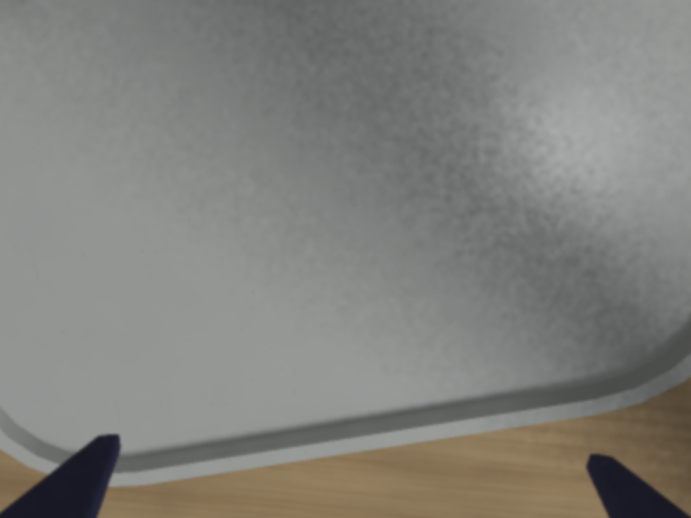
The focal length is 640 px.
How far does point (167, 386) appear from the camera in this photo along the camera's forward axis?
23.6 centimetres

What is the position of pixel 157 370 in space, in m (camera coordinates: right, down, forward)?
(-0.069, 0.041, 0.232)

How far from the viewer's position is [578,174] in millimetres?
195

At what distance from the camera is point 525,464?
26.8 cm

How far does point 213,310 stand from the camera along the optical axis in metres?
0.218

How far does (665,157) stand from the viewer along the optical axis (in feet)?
0.634

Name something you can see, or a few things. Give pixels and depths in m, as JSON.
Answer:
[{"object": "tray", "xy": [289, 183], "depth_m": 0.193}]

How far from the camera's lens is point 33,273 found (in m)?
0.208

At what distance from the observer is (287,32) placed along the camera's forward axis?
169 mm

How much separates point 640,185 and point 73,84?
6.60 inches

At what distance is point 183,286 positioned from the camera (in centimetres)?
21.2

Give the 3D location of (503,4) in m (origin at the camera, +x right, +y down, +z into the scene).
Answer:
(0.040, -0.066, 0.168)
